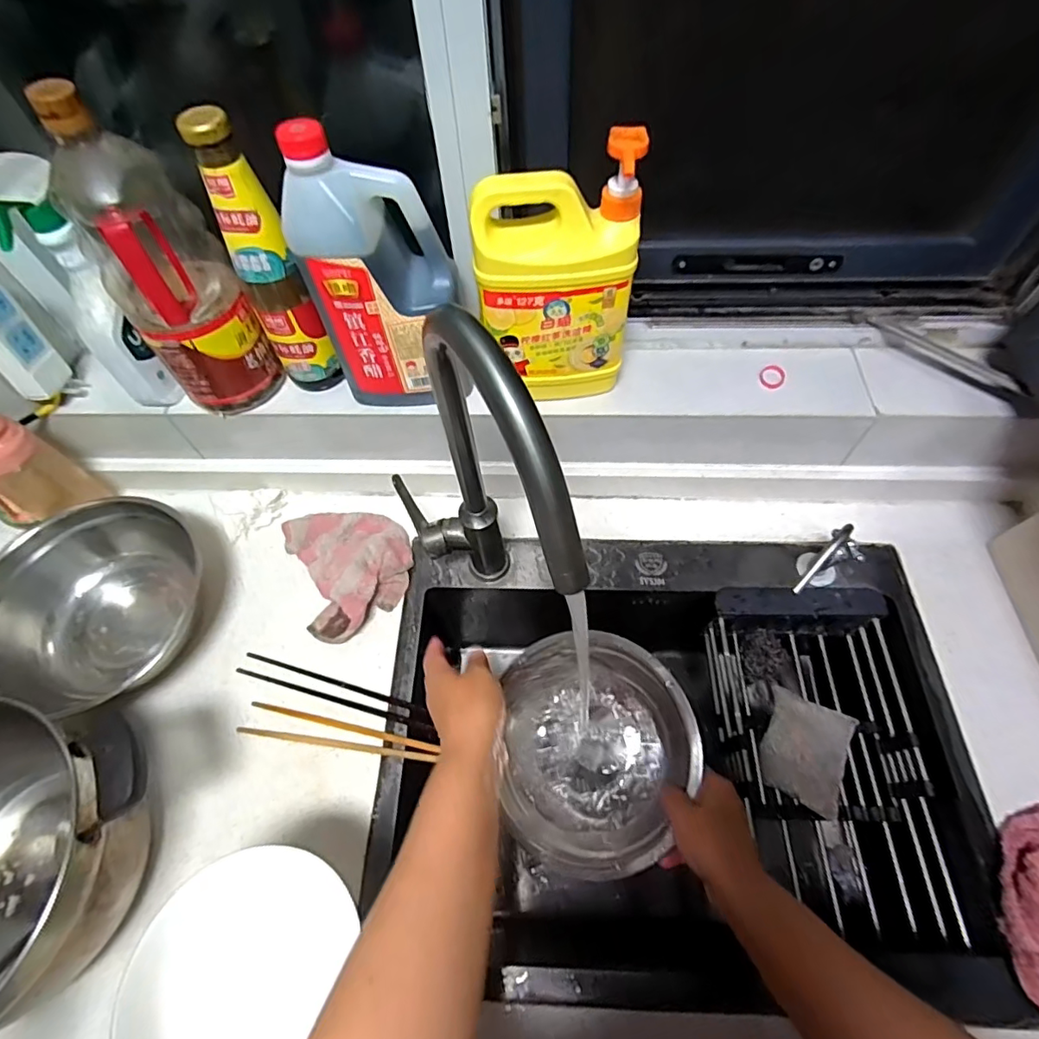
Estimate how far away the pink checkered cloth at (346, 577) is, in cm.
64.3
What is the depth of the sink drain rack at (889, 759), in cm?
58.4
